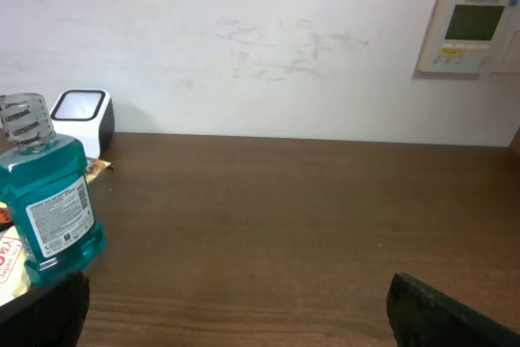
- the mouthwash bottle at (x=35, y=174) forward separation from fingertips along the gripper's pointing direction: 15 centimeters
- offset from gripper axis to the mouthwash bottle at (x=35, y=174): left: 16 centimeters and down: 3 centimeters
